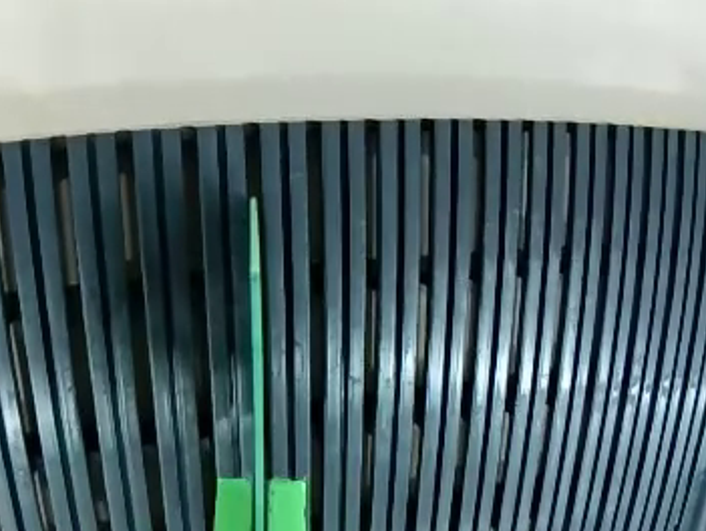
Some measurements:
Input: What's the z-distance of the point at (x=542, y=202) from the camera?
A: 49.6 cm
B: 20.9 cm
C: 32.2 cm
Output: B
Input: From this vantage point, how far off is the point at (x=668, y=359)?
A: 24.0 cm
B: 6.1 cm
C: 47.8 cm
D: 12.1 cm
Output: A
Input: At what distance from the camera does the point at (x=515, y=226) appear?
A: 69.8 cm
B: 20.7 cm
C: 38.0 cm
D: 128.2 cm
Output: B
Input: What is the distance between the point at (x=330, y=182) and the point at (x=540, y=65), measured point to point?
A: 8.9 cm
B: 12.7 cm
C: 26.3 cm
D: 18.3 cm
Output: A
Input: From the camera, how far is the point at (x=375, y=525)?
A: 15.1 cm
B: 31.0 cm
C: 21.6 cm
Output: C
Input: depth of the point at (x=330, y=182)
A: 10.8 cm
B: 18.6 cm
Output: B
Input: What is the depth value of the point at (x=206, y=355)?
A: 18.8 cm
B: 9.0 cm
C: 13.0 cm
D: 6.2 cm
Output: A
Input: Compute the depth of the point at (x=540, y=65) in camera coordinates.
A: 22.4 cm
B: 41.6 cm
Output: A
